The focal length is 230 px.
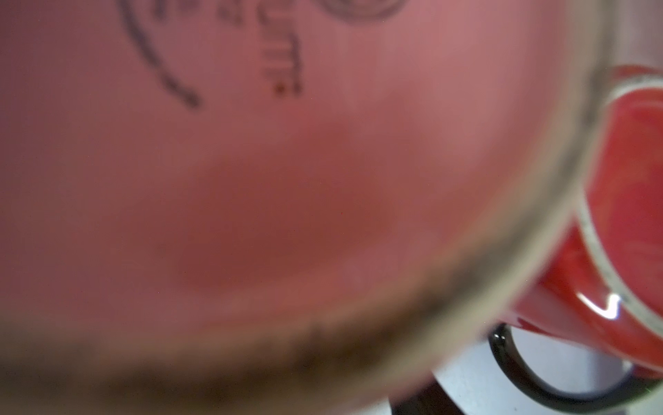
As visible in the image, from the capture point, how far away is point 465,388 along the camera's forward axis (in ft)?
0.431

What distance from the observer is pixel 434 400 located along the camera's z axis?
0.190 ft

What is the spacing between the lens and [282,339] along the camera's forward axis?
0.106 m

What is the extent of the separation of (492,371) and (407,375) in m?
0.110

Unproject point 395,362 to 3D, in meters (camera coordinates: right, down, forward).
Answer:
(0.020, 0.048, 0.075)

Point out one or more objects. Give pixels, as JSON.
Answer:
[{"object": "red mug", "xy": [631, 215]}]

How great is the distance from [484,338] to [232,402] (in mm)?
141

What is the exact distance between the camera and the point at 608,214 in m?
0.060

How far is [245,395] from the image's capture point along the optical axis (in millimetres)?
61

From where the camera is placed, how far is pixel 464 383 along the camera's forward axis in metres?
0.132

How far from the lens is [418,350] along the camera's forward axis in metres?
0.081

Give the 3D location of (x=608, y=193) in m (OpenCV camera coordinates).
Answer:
(0.073, -0.003, 0.061)

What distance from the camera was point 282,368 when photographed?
10.2cm
